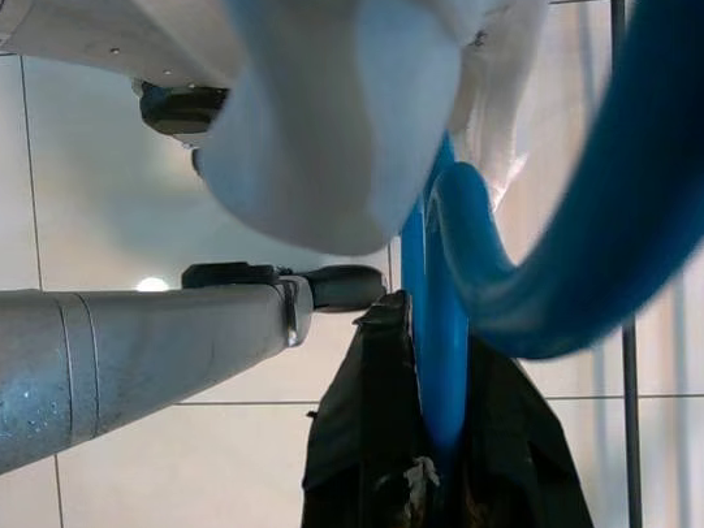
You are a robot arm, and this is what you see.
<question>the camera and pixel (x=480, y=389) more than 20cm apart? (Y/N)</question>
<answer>N</answer>
